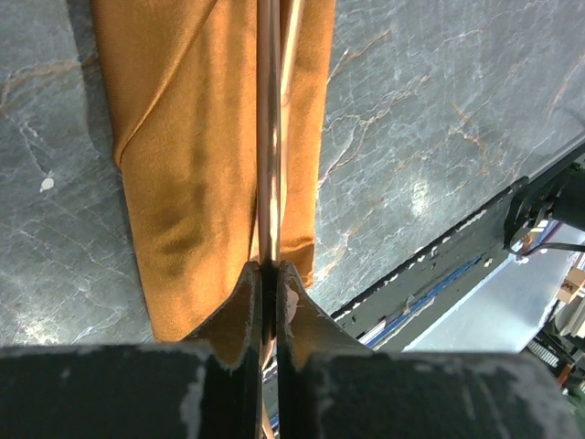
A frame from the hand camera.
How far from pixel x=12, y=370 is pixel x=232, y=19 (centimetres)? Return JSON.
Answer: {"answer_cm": 11.3}
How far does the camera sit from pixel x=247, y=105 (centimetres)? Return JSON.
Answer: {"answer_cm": 13.5}
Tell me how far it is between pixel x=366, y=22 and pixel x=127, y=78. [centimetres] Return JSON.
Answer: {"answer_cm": 11.4}
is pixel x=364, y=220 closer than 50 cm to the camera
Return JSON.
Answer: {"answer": true}
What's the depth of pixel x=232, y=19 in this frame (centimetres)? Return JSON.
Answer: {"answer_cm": 11.7}
